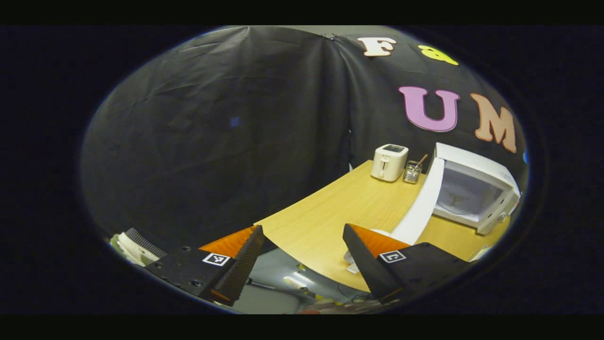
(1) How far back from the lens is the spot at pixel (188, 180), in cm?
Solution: 48.0 centimetres.
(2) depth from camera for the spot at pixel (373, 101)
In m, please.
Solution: Around 0.693 metres.
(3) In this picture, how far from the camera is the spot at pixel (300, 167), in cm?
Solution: Approximately 77.5 centimetres.
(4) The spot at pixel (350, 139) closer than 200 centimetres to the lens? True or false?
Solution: True
